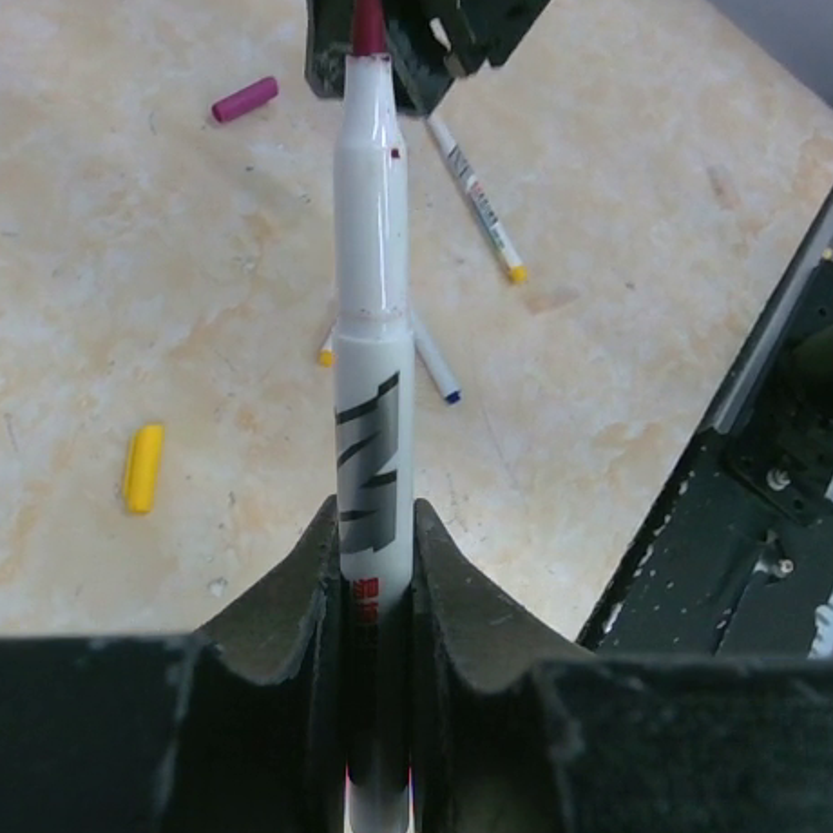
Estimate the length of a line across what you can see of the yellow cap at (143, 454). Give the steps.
Actual span ≈ 4.2 cm
Edges: (135, 511), (149, 423)
Span in pixels = √((149 - 135)² + (511 - 423)²) = 89 px
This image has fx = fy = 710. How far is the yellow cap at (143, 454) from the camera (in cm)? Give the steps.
Distance = focal length × actual span / span in pixels = 710 × 4.2 / 89 = 33.5 cm
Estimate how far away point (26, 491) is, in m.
0.323
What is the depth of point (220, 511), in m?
0.345
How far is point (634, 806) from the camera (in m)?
0.030
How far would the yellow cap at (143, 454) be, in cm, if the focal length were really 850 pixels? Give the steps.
Distance = focal length × actual span / span in pixels = 850 × 4.2 / 89 = 40.1 cm
